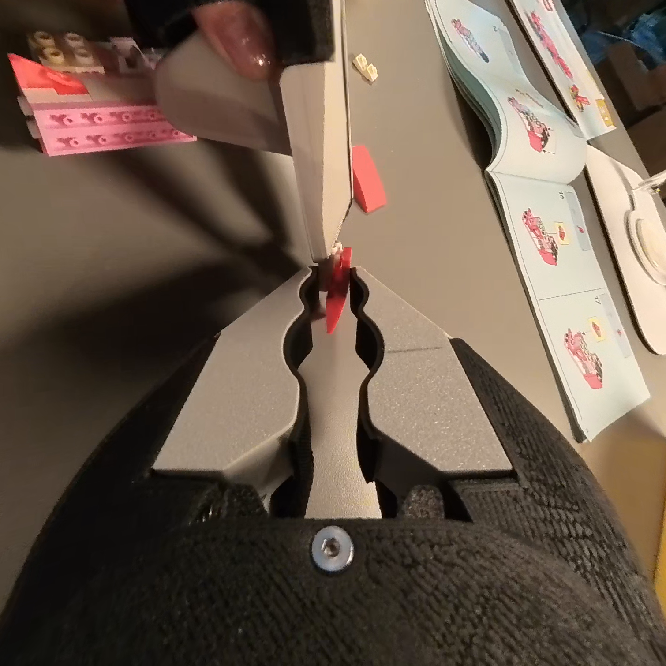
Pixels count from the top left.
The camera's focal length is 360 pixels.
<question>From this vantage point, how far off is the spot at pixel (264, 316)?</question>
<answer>about 10.5 centimetres</answer>
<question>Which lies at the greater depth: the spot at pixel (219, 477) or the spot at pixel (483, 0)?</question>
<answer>the spot at pixel (483, 0)</answer>
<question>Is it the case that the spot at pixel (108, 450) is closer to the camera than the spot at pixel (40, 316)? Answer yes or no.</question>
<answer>yes</answer>
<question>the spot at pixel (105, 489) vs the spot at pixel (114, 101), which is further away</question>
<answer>the spot at pixel (114, 101)</answer>
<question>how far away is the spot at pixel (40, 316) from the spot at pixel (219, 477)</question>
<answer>about 8.6 centimetres</answer>
